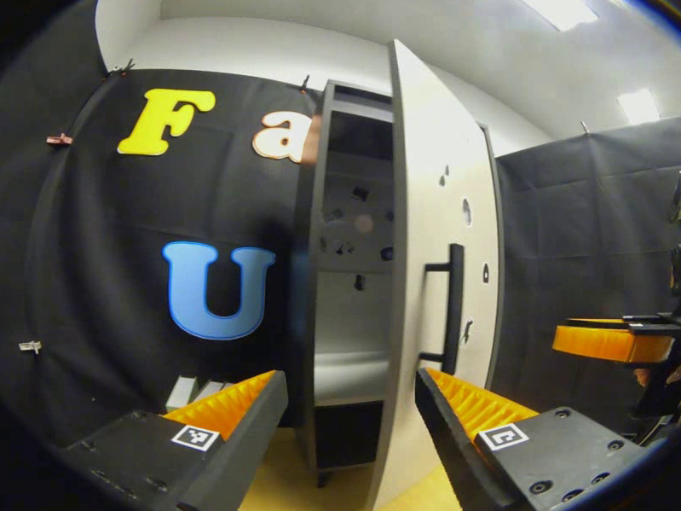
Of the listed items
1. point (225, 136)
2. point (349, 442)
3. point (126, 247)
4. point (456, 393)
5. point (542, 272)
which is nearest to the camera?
point (456, 393)

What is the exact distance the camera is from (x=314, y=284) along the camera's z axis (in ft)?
1.25

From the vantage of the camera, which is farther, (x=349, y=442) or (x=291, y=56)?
(x=291, y=56)

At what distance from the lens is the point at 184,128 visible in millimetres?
682

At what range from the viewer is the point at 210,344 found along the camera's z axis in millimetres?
700

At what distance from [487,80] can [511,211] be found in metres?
1.12

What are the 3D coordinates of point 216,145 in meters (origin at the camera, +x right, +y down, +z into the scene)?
(-0.396, -0.390, 0.737)

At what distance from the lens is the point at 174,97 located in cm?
65.6

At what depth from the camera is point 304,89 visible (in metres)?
0.87

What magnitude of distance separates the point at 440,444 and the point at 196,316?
76.7 centimetres

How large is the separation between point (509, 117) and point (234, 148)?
180.9cm

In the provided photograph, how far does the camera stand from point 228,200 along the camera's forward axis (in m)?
0.75

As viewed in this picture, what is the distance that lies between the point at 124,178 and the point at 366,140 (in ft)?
2.37

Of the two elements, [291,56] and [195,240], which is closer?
[195,240]

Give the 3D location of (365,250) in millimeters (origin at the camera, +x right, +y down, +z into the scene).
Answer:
(68, -16, 742)

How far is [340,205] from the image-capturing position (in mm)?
740

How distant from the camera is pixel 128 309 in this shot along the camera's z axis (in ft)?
1.96

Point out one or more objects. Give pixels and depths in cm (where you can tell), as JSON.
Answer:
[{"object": "wooden table", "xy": [326, 497]}, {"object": "dark cabinet", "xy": [326, 275], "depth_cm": 70.6}, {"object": "bare white shelf", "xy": [347, 365], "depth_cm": 59.1}]
